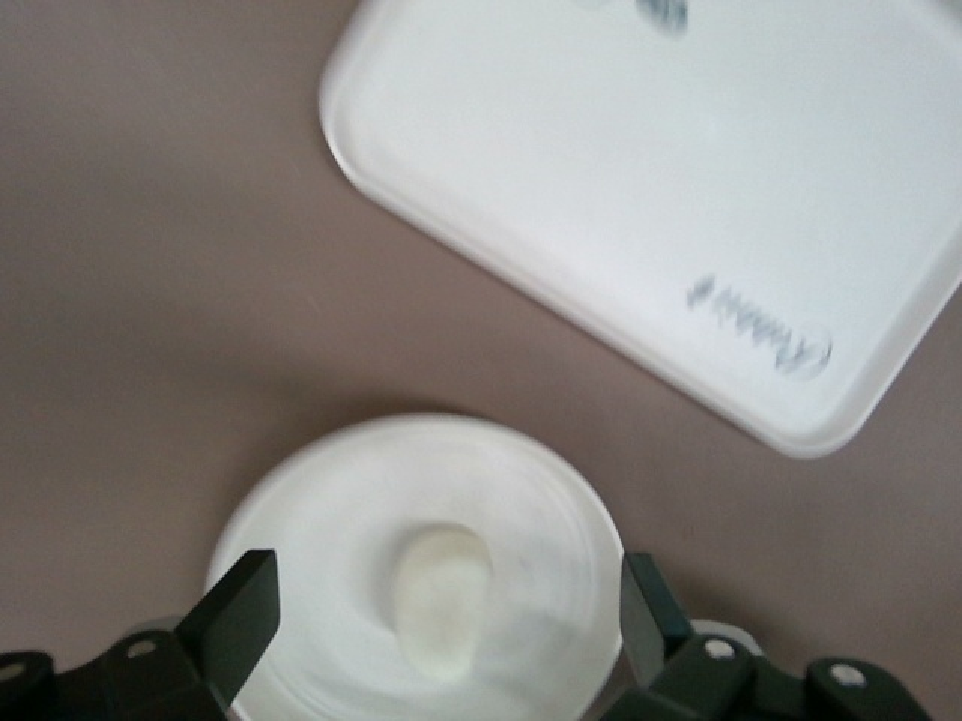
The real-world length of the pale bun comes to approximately 0.078 m.
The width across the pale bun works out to 0.046 m.
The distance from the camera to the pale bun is 0.281 m.
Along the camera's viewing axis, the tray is 0.268 m out.
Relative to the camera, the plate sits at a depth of 0.265 m.
